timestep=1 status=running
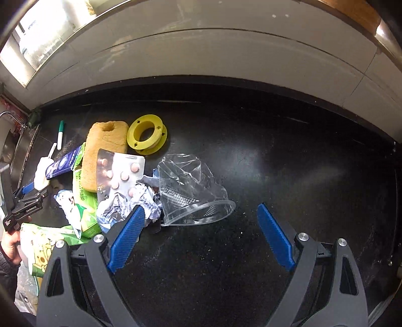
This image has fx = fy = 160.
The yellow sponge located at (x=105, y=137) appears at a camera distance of 183 mm.
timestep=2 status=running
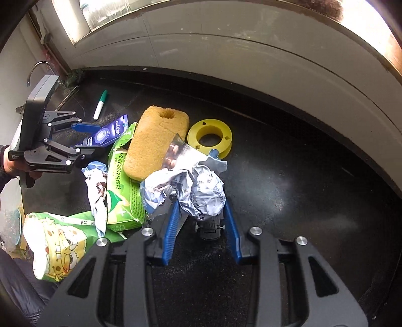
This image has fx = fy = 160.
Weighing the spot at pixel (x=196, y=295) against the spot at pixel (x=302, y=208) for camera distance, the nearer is the spot at pixel (x=196, y=295).
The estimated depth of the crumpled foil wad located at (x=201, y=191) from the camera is 112 mm.
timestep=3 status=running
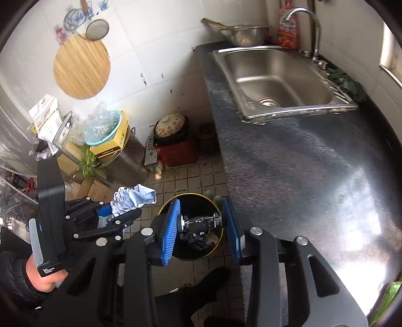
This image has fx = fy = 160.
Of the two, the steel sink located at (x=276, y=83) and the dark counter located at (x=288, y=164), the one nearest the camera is the dark counter.
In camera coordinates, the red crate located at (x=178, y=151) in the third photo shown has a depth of 1070 mm.
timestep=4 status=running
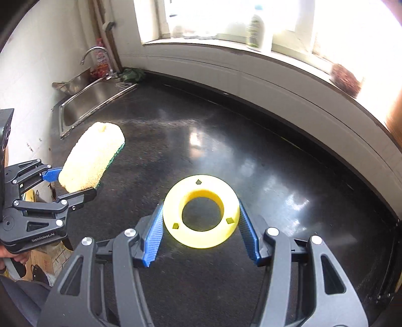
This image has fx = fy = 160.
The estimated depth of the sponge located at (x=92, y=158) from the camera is 143 mm.
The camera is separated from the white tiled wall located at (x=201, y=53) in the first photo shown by 155 mm.
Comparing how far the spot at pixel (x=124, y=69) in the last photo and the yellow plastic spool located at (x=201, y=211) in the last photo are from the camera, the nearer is the yellow plastic spool located at (x=201, y=211) in the last photo.
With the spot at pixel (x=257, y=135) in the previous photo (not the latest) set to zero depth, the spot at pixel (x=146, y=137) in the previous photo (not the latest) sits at 1005 mm.
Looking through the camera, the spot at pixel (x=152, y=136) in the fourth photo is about 355 mm away.
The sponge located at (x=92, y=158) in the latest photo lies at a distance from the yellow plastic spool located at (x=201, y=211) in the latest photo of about 180 mm.
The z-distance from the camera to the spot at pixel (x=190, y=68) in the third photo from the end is 220 mm.
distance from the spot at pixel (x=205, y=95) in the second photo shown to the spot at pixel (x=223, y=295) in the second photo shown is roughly 284 mm
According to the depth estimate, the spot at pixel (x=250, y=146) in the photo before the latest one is 283 mm from the camera.
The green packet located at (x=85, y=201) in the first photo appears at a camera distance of 153 mm.
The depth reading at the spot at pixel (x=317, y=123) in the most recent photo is 251 mm.
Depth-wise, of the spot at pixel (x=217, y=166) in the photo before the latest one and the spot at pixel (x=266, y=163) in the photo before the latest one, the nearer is the spot at pixel (x=266, y=163) in the photo before the latest one.
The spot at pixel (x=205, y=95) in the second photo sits 236 mm from the camera.
